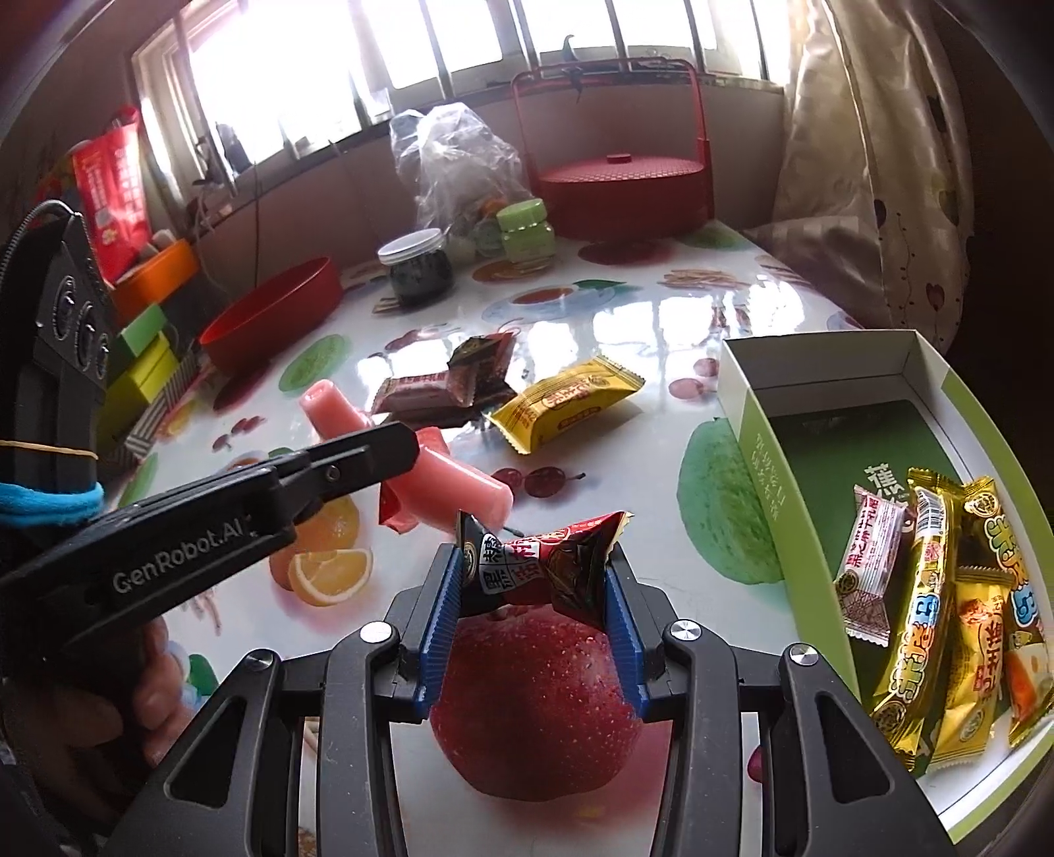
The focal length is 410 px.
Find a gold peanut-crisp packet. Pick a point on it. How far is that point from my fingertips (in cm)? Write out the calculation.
Where the fingertips would meet: pixel (529, 560), depth ≈ 12.9 cm
Gold peanut-crisp packet: pixel (551, 406), depth ≈ 19.8 cm
Ahead = object depth − fingertip depth = 19.8 − 12.9 = 6.9 cm
Right of the fingertips ≈ 1.1 cm
Down from the fingertips ≈ -5.7 cm
Straight-line distance = √(ahead² + right² + down²) = √(6.9² + 1.1² + (-5.7)²) = 9.0 cm
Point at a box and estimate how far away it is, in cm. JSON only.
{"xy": [774, 379], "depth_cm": 19.1}
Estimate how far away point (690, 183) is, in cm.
35.4
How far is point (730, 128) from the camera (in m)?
0.46
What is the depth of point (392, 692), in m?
0.06
